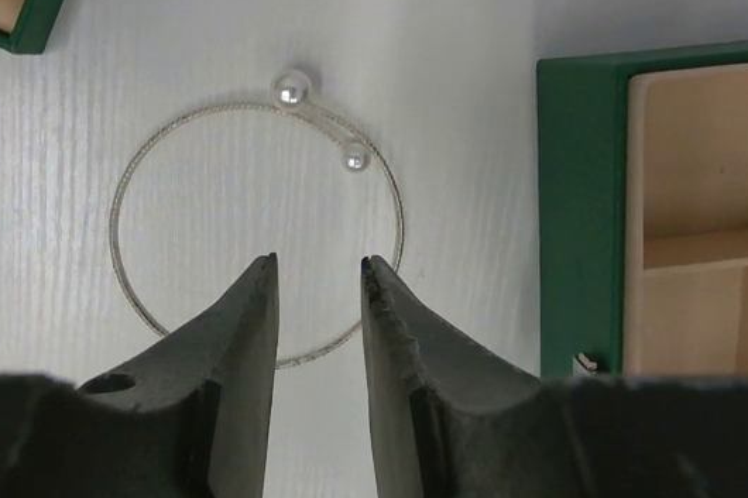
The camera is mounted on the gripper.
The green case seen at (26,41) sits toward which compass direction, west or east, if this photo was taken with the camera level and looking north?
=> West
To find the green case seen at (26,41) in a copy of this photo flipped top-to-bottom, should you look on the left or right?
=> Left
